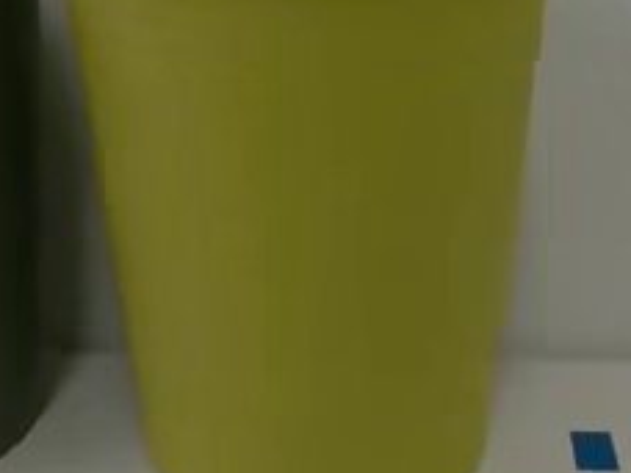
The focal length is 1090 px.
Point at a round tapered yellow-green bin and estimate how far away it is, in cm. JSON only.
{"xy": [311, 211], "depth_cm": 38.7}
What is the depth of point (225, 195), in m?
0.389
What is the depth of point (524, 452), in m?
0.505
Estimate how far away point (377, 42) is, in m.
0.363
